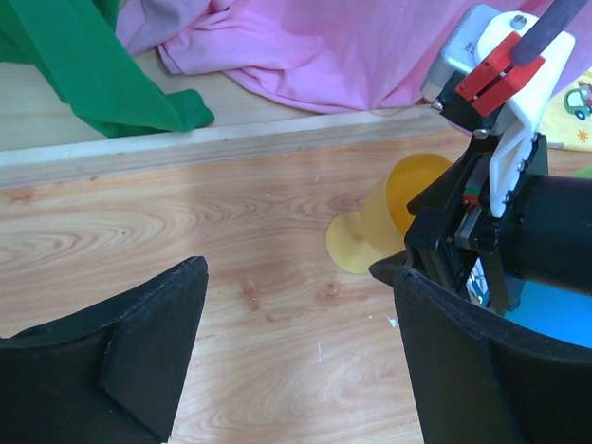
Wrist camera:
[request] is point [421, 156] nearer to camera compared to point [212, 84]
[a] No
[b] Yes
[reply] b
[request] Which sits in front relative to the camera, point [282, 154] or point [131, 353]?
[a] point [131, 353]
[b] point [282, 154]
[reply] a
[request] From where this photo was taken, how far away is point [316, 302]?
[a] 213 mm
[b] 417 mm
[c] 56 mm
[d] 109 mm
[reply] b
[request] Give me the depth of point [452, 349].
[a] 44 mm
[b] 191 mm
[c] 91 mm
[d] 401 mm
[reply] c
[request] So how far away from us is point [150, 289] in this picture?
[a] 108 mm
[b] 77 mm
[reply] a
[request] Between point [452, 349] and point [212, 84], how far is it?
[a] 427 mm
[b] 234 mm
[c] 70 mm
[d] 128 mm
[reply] a
